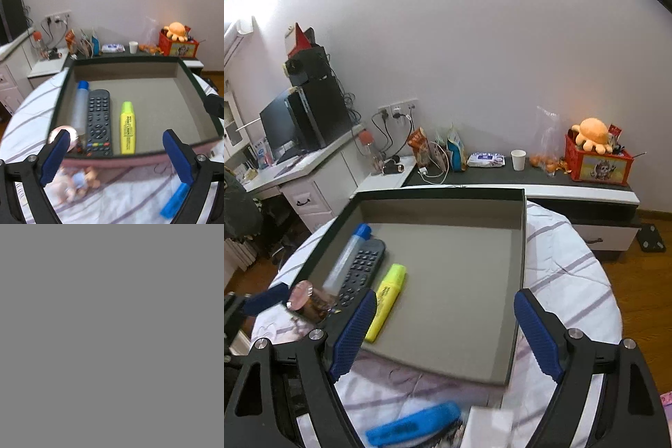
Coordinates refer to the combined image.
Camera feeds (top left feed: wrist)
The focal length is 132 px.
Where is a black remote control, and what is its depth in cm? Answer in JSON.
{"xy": [99, 121], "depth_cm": 22.7}
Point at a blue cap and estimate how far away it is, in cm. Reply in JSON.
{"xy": [83, 85], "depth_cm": 28.1}
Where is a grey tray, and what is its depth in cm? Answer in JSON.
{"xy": [193, 91], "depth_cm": 24.7}
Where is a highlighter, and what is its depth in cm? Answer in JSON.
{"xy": [127, 127], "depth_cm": 21.7}
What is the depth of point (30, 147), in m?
0.200
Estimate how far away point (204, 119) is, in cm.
20.7
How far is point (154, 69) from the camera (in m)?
0.324
